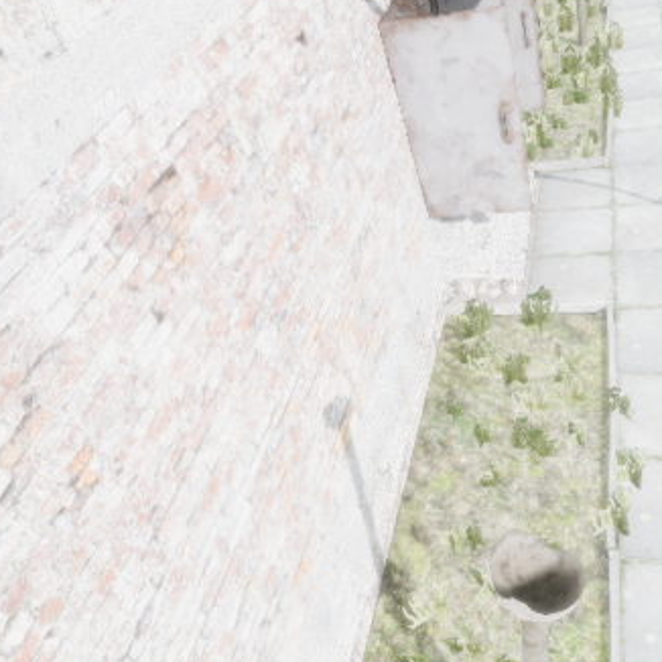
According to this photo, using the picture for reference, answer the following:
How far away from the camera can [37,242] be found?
2622mm

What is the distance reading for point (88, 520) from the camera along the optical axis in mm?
2828

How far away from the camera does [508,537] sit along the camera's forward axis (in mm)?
2184

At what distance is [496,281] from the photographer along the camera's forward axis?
766cm

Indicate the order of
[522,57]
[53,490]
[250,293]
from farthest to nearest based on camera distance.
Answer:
[522,57] > [250,293] > [53,490]

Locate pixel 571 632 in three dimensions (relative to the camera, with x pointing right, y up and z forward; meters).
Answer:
(1.89, -2.34, 4.87)

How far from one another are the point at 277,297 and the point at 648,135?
7.70 meters

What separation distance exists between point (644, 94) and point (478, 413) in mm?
6939

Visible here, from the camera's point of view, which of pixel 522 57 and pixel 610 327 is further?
pixel 522 57

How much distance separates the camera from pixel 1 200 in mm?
2489

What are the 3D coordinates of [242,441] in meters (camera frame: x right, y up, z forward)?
(-0.47, -0.62, 3.83)

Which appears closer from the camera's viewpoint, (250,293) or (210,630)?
(210,630)

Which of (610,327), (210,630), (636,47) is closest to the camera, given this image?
(210,630)

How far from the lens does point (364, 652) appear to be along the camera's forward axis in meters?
5.37

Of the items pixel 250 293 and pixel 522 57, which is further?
pixel 522 57

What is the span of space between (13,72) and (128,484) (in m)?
1.70

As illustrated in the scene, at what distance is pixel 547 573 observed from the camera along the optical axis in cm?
217

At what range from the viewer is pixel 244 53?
12.8 feet

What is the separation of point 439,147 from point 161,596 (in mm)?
5020

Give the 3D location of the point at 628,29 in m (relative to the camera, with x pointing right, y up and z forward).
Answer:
(5.90, 5.96, 11.92)

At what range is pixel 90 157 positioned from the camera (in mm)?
2853

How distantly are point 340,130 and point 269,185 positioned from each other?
1272 mm

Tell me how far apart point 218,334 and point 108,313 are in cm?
78
